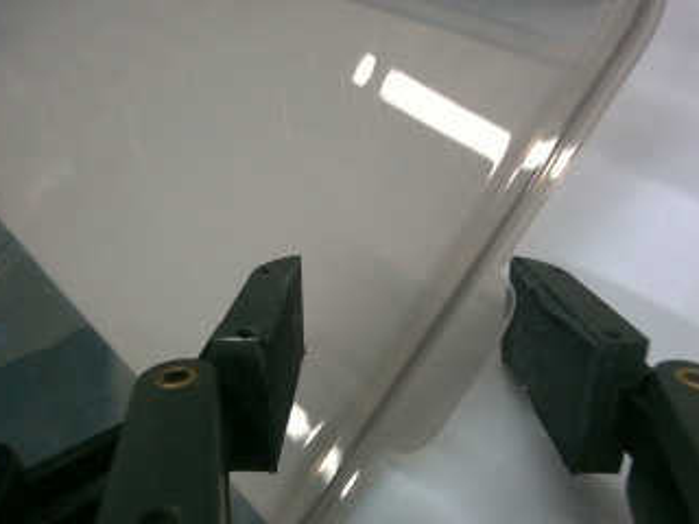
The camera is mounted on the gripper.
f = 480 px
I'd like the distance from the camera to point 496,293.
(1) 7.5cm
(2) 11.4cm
2
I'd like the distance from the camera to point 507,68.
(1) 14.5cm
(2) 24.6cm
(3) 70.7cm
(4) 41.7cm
1
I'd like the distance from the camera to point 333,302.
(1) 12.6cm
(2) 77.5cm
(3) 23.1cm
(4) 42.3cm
1
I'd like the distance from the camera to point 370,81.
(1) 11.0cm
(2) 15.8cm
2
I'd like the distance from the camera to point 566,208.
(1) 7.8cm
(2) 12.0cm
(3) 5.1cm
2
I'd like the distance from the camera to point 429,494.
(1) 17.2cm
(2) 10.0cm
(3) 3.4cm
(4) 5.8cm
2
